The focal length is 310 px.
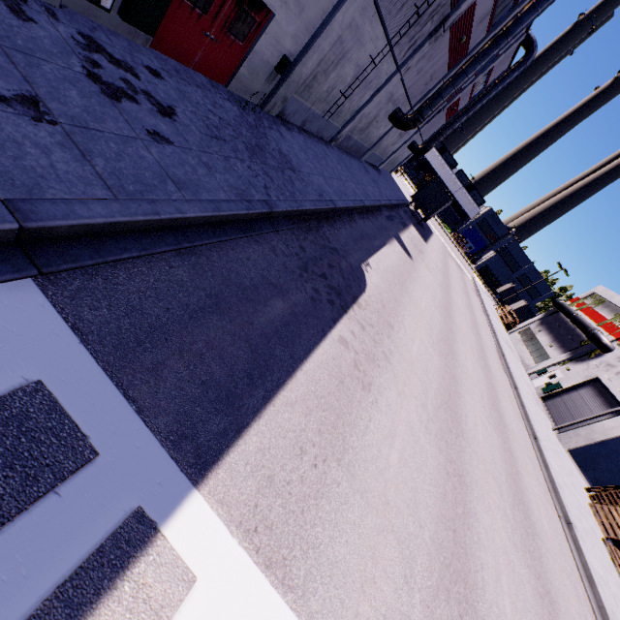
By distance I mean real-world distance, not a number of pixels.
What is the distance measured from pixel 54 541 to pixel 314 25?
13.4 m

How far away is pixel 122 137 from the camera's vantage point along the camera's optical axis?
4.82 meters

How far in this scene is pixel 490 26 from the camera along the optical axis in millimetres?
19672

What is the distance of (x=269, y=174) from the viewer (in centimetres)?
855

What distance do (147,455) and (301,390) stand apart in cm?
256

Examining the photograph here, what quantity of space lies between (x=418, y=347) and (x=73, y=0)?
11.9m

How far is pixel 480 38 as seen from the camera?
66.3 feet

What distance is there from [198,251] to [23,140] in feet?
7.61

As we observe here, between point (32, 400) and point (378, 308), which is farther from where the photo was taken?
point (378, 308)

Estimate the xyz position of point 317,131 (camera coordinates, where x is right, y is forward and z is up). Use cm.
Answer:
(39, 1647, 950)

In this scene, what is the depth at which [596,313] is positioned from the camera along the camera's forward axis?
33.1 meters

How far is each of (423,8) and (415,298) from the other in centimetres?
1229

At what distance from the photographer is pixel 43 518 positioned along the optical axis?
2.27 meters

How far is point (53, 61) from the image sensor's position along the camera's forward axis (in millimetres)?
4605

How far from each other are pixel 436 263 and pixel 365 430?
24.2m

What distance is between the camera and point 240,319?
16.3ft

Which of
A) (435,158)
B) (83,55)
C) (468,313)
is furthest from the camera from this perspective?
(435,158)

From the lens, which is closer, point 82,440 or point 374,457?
point 82,440

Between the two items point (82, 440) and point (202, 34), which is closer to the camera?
point (82, 440)

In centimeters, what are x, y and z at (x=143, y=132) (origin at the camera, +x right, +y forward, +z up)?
(-285, 531, 304)

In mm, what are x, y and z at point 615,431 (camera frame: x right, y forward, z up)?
(20427, 20719, -8126)

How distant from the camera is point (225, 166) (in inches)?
270

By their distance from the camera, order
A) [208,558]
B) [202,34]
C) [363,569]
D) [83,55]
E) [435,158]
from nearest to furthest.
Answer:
1. [208,558]
2. [363,569]
3. [83,55]
4. [202,34]
5. [435,158]
